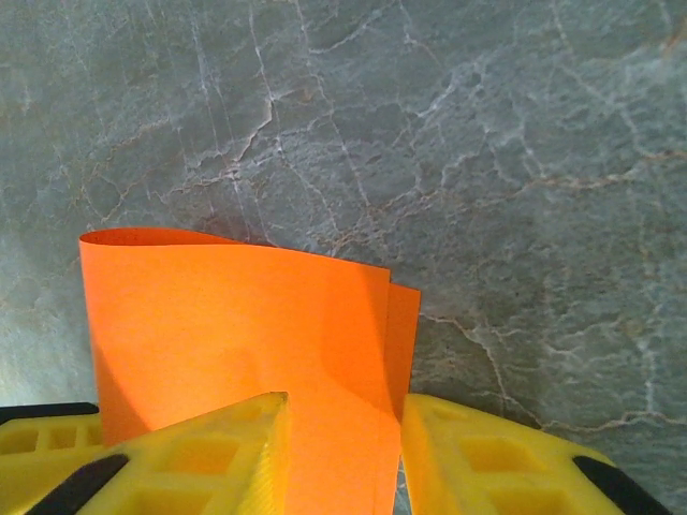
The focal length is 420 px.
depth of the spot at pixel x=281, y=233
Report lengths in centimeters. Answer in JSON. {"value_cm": 10.5}
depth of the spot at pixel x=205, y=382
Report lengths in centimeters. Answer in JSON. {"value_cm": 11.5}
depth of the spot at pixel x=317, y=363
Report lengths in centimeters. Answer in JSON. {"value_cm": 10.1}
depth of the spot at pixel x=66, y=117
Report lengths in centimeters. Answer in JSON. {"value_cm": 15.9}
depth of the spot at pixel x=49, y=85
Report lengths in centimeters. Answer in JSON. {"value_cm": 16.2}
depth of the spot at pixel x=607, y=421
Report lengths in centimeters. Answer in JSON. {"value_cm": 7.1}
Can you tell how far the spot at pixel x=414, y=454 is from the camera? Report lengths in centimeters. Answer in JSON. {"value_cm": 8.0}
